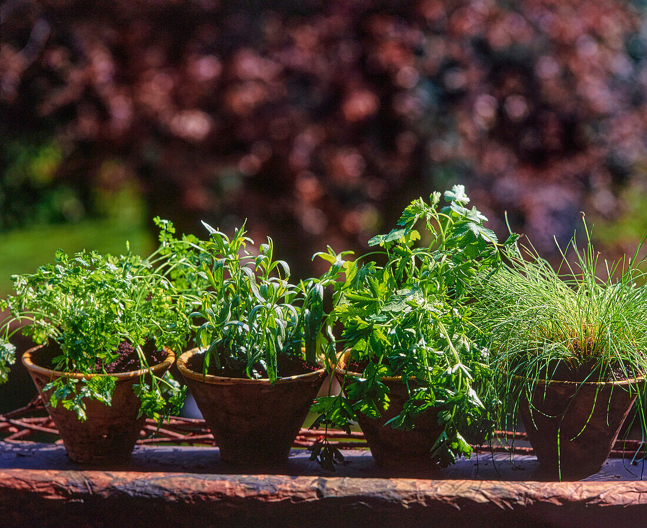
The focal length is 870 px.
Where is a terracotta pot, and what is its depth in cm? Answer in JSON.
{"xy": [102, 418], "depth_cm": 81.4}
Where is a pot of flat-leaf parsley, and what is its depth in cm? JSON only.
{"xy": [414, 339], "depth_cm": 75.9}
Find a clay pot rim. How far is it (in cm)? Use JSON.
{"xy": [82, 375], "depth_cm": 78.8}
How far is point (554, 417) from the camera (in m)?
0.77
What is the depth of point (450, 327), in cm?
77.9
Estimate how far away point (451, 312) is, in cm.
78.5
